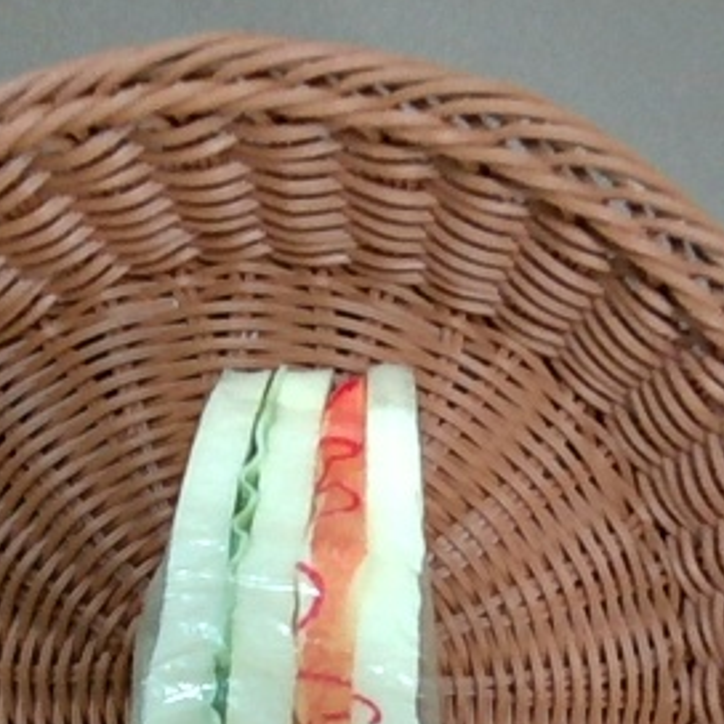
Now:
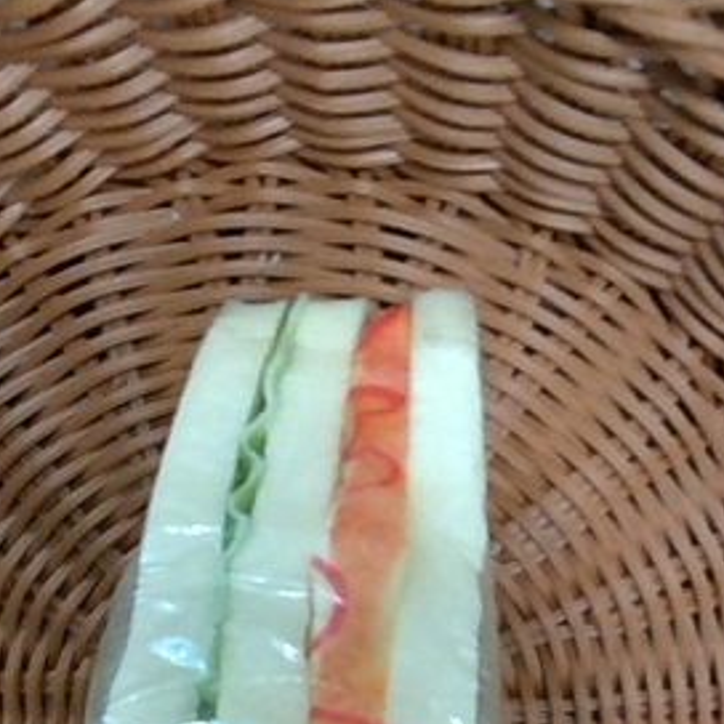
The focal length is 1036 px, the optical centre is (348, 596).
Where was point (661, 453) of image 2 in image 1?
[555, 482]
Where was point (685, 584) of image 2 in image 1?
[577, 583]
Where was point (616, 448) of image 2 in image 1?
[520, 478]
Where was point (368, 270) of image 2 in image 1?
[326, 344]
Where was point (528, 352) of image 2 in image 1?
[450, 405]
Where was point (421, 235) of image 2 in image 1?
[367, 317]
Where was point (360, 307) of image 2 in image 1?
[327, 377]
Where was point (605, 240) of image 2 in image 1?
[506, 321]
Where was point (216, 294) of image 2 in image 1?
[209, 363]
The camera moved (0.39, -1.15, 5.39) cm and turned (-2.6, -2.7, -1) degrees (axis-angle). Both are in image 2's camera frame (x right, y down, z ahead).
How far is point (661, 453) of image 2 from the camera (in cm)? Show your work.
Match in image 1: (555, 482)
Lens distortion: small
With the camera's turn undone = (555, 482) rotated by (2.6, 2.7, 1) degrees = (610, 437)
Parallax in x = 610 - 661 = -51 px
Pixels from centre = 610 - 348 = 262 px
Depth = (focal length * move right - pixels from centre * move ahead) / parallax = (1036 * 0.39 - 262 * 5.39) / (-51) = (404.04 - 1412.18) / (-51) = -1008.14 / (-51) = 19.8 cm
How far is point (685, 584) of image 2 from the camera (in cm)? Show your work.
Match in image 1: (577, 583)
Lens distortion: small
With the camera's turn undone = (577, 583) rotated by (2.6, 2.7, 1) degrees = (630, 540)
Parallax in x = 630 - 685 = -55 px
Pixels from centre = 630 - 348 = 282 px
Depth = (focal length * move right - pixels from centre * move ahead) / parallax = (1036 * 0.39 - 282 * 5.39) / (-55) = (404.04 - 1519.98) / (-55) = -1115.94 / (-55) = 20.3 cm
